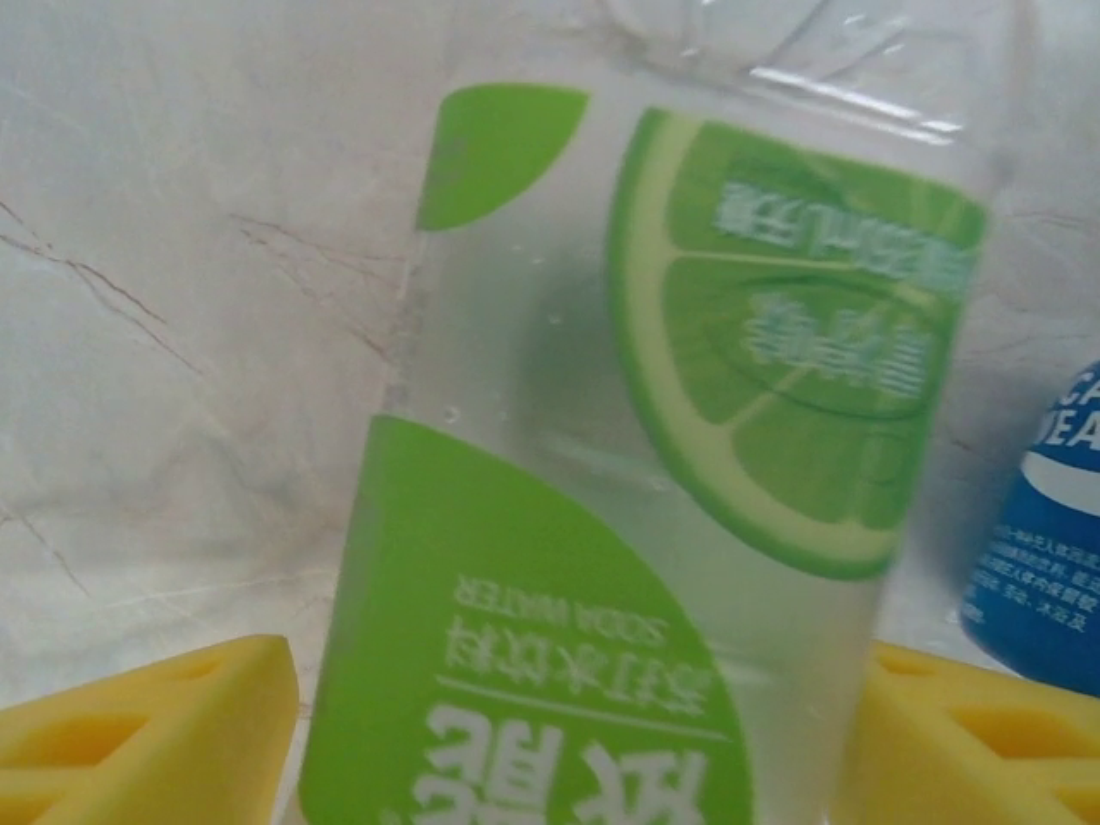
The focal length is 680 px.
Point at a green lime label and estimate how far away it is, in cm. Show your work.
Position in the image: (793, 282)
Edge pixels: (716, 518), (816, 153)
Span in pixels = sqrt((816 - 716)**2 + (518 - 153)**2) = 378 px
Actual span ~ 3.1 cm
Distance = focal length * actual span / span in pixels = 680 * 3.1 / 378 = 5.6 cm
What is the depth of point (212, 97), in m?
0.104
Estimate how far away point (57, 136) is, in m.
0.103
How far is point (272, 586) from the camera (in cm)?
11.2
